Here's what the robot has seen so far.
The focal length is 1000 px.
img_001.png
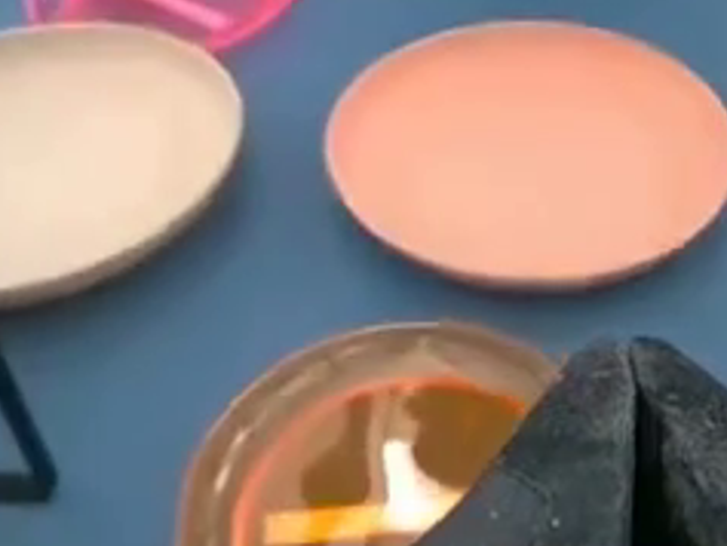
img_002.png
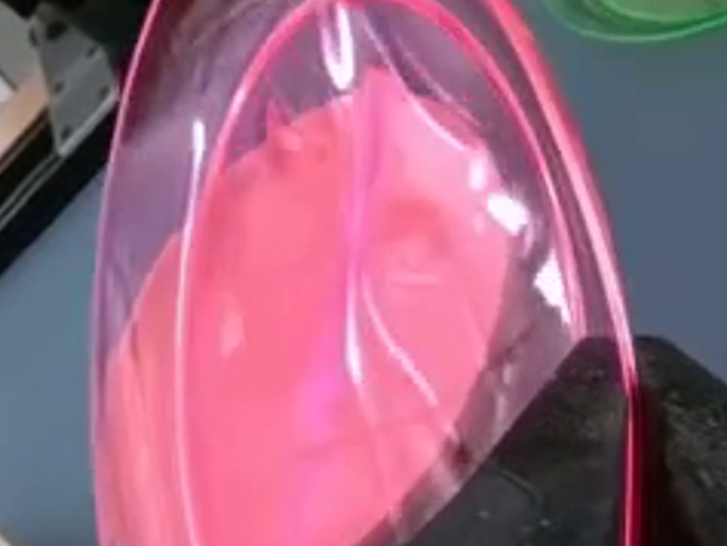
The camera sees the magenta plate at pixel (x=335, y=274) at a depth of 0.172 m.
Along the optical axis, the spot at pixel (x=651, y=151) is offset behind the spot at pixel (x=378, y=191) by 0.152 m.
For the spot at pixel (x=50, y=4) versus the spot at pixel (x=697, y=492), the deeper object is the spot at pixel (x=50, y=4).
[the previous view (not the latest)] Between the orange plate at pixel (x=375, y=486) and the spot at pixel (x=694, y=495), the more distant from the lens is the orange plate at pixel (x=375, y=486).
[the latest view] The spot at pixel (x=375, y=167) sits 0.167 m from the camera.
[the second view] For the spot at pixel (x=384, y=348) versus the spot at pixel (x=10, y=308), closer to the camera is the spot at pixel (x=384, y=348).
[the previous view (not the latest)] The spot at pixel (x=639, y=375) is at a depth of 0.091 m.
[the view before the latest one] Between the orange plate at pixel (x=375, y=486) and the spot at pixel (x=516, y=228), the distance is 0.143 m.
